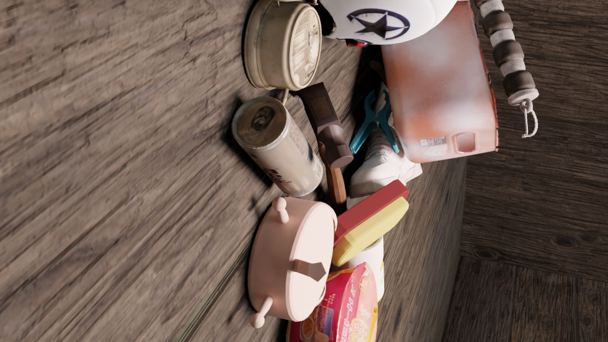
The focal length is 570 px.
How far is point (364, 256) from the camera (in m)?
0.826
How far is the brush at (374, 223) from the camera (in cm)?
79.8
